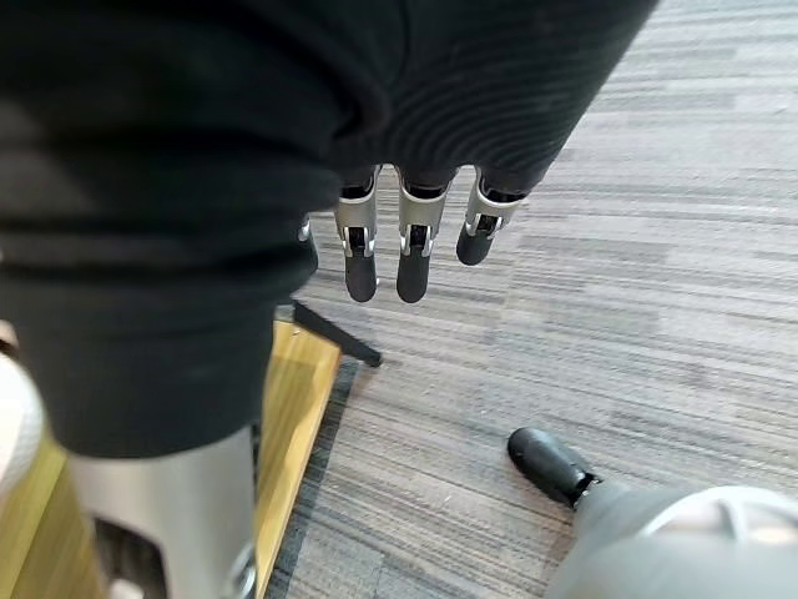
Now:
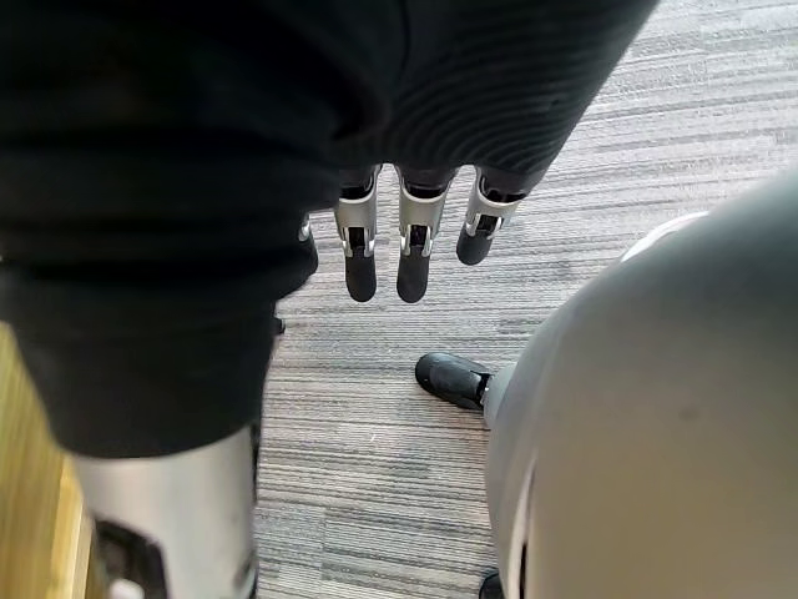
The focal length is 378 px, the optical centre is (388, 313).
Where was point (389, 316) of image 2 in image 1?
[489, 376]
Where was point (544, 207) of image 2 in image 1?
[684, 303]
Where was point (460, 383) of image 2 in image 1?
[558, 473]
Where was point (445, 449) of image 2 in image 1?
[524, 534]
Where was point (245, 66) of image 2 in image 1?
on the gripper
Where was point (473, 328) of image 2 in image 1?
[579, 412]
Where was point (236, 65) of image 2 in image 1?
on the gripper
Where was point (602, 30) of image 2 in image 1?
on the gripper
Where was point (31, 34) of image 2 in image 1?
on the gripper
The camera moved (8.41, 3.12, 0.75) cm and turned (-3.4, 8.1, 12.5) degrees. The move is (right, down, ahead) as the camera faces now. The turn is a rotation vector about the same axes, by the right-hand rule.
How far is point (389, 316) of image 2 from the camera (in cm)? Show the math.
Same point in image 1: (489, 376)
Lens distortion: small
Corrected for the turn = (489, 376) rotated by (3.4, -8.1, -12.5) degrees = (442, 335)
Shift in x = 442 - 389 = 53 px
Pixels from centre = 442 - 388 = 54 px
Depth = (focal length × move right - pixels from centre × move ahead) / shift = (378 × 8.41 - 54 × 0.75) / 53 = (3178.98 - 40.5) / 53 = 3138.48 / 53 = 59.2 cm
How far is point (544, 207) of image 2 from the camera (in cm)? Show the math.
Same point in image 1: (684, 303)
Lens distortion: small
Corrected for the turn = (684, 303) rotated by (3.4, -8.1, -12.5) degrees = (598, 229)
Shift in x = 598 - 544 = 54 px
Pixels from centre = 598 - 388 = 210 px
Depth = (focal length × move right - pixels from centre × move ahead) / shift = (378 × 8.41 - 210 × 0.75) / 54 = (3178.98 - 157.5) / 54 = 3021.48 / 54 = 56.0 cm
